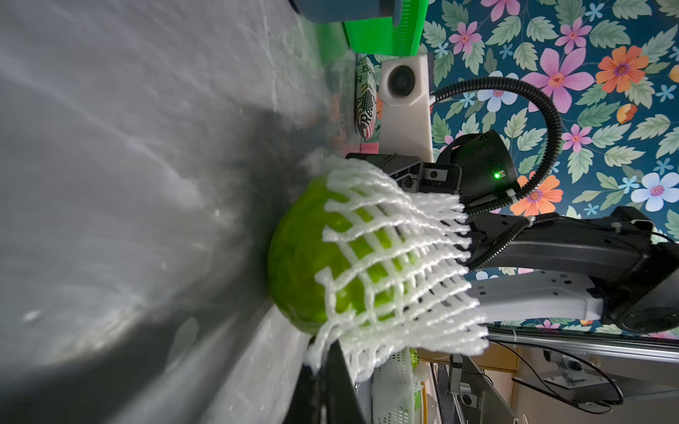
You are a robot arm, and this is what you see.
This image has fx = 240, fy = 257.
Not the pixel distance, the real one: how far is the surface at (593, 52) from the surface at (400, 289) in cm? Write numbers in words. eighty-three centimetres
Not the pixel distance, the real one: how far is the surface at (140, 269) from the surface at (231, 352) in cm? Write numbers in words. five centimetres
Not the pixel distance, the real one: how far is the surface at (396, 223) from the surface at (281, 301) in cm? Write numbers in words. six centimetres
